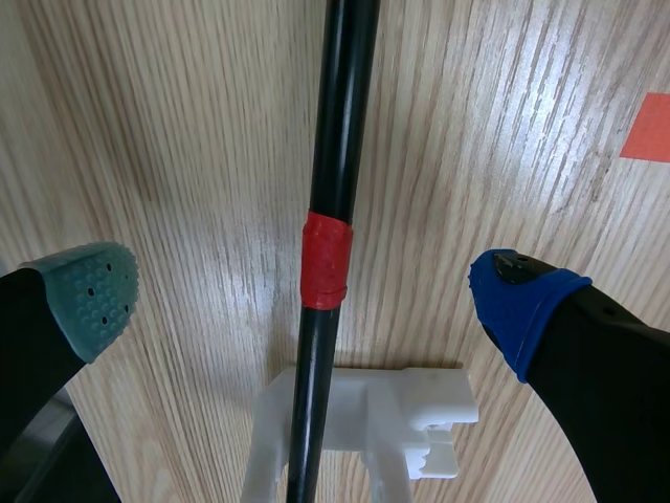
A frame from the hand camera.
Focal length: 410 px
Operator: The small white stand near (419, 402) is how far from the camera in centimetres? Digits only.
Robot: 15.4
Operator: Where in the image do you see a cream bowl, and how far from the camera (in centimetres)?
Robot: Cream bowl not visible.
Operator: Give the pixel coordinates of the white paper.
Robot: Not in view.
